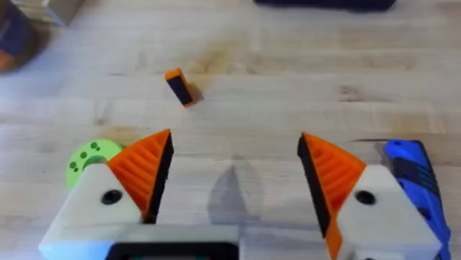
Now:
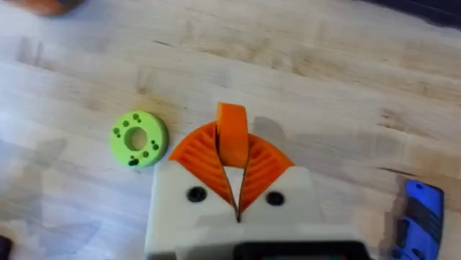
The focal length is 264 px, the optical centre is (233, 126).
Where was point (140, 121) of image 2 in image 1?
[99, 149]
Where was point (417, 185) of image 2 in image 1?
[395, 143]
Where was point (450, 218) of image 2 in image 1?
[440, 171]
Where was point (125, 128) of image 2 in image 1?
[83, 159]
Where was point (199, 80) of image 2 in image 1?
[158, 99]
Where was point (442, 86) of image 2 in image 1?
[384, 57]
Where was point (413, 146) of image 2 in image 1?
[379, 113]
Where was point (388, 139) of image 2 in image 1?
[353, 111]
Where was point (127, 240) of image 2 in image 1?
out of view
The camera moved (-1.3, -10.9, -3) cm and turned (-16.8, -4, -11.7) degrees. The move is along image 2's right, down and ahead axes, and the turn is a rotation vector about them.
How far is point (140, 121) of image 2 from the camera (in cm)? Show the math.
Match in image 1: (99, 149)
Lens distortion: small
Without the rotation = (99, 149) rotated by (16.8, 4, 11.7) degrees = (124, 46)
Disparity in y = 46 - 121 = -75 px
Pixels from centre = 46 - 126 = -80 px
Depth = (focal length · move down - pixels from centre · move ahead) / disparity = (264 · (-10.9) - (-80) · (-3)) / (-75) = (-2877.6 - 240) / (-75) = -3117.6 / (-75) = 41.6 cm
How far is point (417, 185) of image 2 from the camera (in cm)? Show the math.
Match in image 1: (395, 143)
Lens distortion: small
Without the rotation = (395, 143) rotated by (16.8, 4, 11.7) degrees = (423, 101)
Disparity in y = 101 - 185 = -84 px
Pixels from centre = 101 - 126 = -25 px
Depth = (focal length · move down - pixels from centre · move ahead) / disparity = (264 · (-10.9) - (-25) · (-3)) / (-84) = (-2877.6 - 75) / (-84) = -2952.6 / (-84) = 35.1 cm
